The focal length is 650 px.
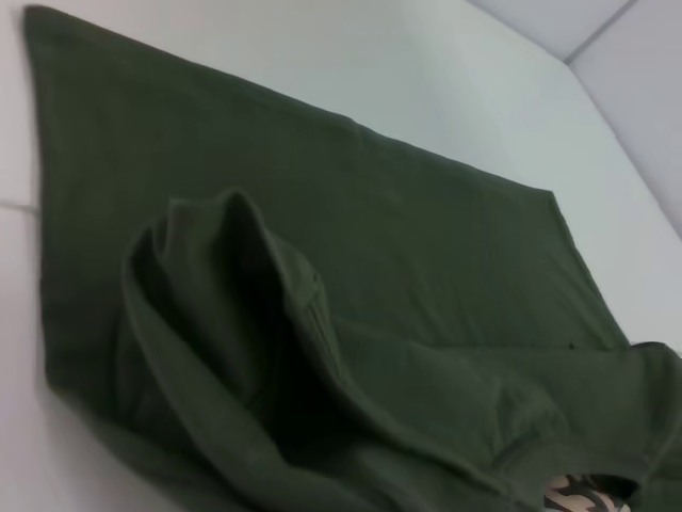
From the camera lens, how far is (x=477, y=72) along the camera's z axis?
791 mm

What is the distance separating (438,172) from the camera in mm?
558

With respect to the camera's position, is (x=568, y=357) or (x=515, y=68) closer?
(x=568, y=357)

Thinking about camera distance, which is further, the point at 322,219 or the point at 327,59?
the point at 327,59

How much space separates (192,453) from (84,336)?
0.217 ft

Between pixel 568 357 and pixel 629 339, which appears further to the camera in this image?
pixel 629 339

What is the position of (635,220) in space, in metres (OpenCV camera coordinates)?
(0.384, -0.051, 0.835)

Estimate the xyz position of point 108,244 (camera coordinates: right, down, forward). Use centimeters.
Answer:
(-10.6, -0.7, 30.7)

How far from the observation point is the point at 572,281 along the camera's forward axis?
23.55 inches

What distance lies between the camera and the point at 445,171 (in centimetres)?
56.8

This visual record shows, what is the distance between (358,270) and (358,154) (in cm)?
12.0

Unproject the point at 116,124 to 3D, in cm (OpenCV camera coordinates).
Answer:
(-11.8, -7.4, 35.6)

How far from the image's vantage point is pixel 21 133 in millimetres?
317

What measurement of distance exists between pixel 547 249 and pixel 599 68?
591mm

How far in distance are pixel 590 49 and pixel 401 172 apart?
2.373 ft

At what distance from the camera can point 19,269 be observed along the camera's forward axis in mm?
275

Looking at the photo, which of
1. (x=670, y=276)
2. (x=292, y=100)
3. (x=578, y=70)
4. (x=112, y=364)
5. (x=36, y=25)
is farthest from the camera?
(x=578, y=70)

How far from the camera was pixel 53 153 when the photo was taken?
0.32 m

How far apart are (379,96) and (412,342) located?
276mm

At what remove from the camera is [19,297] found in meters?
0.27

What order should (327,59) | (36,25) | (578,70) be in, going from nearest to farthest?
(36,25) < (327,59) < (578,70)

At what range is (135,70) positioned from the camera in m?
0.39

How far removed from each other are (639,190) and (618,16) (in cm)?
31.0
